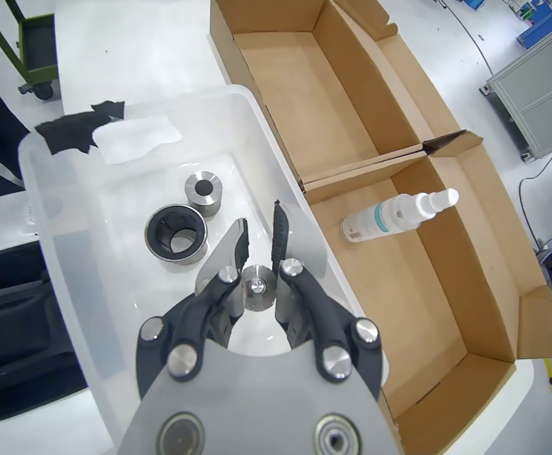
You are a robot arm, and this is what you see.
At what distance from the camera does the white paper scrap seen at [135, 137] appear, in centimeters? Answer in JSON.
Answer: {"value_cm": 20.0}
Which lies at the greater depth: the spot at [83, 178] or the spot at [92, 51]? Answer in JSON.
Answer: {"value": "spot at [92, 51]"}
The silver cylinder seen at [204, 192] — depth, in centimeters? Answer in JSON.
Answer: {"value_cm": 21.6}
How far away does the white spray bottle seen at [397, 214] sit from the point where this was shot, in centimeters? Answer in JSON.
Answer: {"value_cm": 20.1}
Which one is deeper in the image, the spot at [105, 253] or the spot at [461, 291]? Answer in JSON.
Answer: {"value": "spot at [461, 291]"}
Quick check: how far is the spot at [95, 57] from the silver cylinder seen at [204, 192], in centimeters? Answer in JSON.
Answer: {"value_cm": 28.3}
